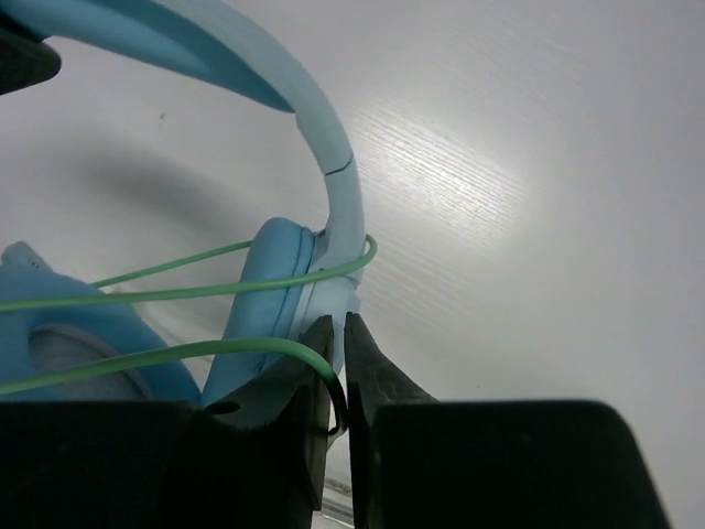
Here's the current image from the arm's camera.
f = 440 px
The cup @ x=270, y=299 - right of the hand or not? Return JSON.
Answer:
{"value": false}
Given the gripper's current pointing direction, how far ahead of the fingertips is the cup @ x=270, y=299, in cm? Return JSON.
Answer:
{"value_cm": 0.7}
